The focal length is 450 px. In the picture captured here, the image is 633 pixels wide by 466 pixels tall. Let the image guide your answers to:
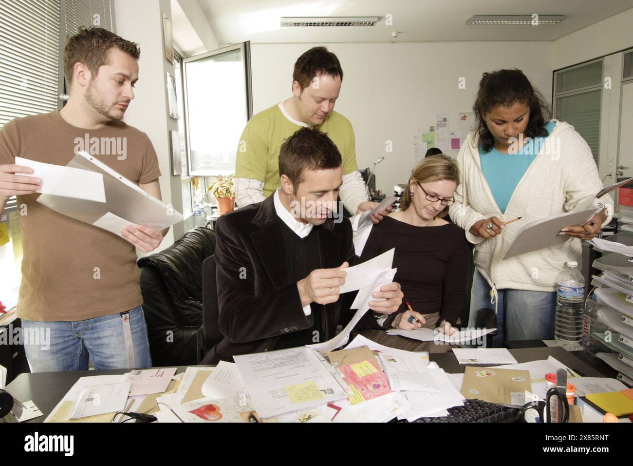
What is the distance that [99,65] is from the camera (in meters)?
1.53

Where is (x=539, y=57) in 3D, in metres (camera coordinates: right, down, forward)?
(3.37, -2.65, 6.75)

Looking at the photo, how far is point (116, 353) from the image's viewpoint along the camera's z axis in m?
1.61

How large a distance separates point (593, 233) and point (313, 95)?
46.9 inches

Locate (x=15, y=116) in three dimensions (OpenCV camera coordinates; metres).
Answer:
(-1.40, -0.54, 2.07)

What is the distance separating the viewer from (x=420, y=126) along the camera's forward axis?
22.3ft

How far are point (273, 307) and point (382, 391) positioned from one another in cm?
39

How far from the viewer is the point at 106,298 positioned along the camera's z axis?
5.12 feet

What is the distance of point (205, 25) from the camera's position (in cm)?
523

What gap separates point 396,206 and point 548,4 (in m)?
2.88

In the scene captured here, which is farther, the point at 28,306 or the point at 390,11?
the point at 390,11

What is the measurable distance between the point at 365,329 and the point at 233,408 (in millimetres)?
880

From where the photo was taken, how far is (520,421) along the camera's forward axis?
3.29 ft

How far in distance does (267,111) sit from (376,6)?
369cm

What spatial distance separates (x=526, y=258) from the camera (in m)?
1.80

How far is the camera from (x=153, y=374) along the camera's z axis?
1.25m

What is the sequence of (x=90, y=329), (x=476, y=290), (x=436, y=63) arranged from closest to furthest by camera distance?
(x=90, y=329)
(x=476, y=290)
(x=436, y=63)

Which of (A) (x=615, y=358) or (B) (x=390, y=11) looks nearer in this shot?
(A) (x=615, y=358)

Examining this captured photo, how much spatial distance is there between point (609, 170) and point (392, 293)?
5782mm

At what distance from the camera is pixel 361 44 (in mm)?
6539

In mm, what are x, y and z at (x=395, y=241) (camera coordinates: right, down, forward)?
(364, 37, 2057)

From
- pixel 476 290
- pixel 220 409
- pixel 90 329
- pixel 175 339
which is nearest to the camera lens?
pixel 220 409

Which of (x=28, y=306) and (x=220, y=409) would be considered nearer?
(x=220, y=409)
